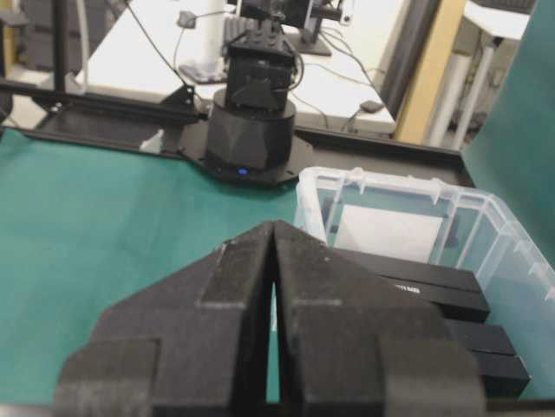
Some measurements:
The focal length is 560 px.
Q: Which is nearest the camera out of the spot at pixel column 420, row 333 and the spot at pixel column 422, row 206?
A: That would be the spot at pixel column 420, row 333.
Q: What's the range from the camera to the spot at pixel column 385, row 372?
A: Roughly 7.8 cm.
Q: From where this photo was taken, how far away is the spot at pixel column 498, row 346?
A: Close to 42.6 cm.
